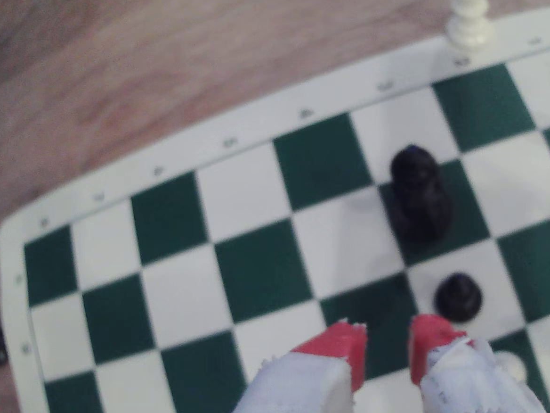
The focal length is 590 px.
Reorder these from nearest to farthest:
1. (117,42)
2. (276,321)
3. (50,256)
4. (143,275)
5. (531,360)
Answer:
(531,360), (276,321), (143,275), (50,256), (117,42)

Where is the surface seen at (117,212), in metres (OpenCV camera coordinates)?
(-0.077, 0.003, 0.271)

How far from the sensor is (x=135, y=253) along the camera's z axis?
0.857ft

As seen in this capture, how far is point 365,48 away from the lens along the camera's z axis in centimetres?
26.4

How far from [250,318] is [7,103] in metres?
0.222

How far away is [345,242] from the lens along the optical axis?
234 millimetres

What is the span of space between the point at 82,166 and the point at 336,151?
136mm

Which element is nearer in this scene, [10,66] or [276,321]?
[276,321]

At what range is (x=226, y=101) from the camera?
10.82 inches

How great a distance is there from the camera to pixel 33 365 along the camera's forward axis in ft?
0.852

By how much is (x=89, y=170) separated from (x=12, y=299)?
8.2 cm

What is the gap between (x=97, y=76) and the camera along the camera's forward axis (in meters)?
0.308

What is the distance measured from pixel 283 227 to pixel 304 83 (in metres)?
0.070

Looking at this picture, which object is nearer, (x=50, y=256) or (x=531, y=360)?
(x=531, y=360)

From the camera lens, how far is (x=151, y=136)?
0.922ft

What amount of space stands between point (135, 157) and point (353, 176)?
0.110 metres

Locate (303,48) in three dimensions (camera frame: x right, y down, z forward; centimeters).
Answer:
(1.3, -7.7, 27.3)

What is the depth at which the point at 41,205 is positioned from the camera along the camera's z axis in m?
0.289

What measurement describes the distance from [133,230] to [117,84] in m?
0.088

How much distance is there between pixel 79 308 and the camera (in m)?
0.262

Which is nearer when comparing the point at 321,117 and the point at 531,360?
the point at 531,360

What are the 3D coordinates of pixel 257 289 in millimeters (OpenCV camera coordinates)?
(-7, 34, 238)

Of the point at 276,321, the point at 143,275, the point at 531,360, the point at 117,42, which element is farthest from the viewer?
the point at 117,42
